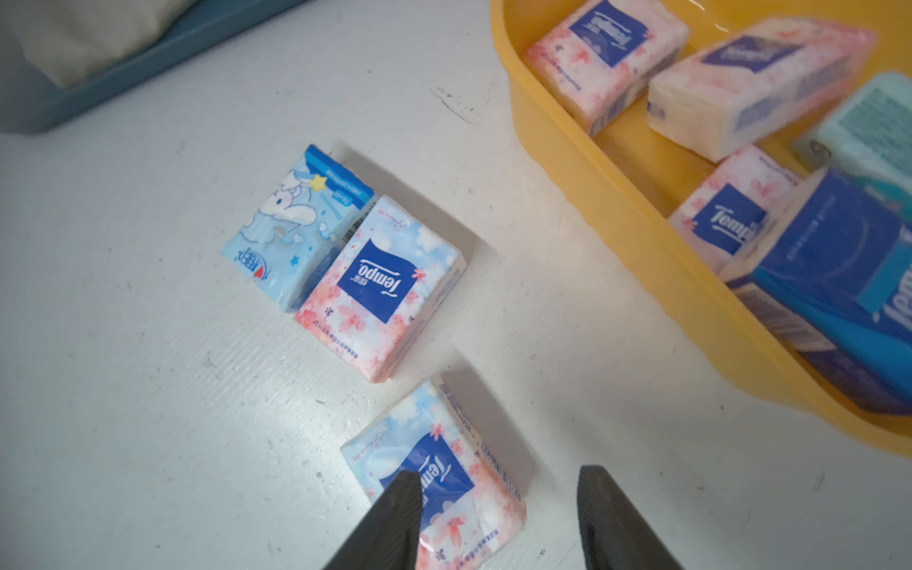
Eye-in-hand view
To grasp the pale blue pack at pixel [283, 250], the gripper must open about 5 cm.
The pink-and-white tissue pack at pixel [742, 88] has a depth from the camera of 14 cm.
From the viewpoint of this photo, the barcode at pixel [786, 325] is 13 cm away.
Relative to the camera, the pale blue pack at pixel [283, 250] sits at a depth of 17 cm.
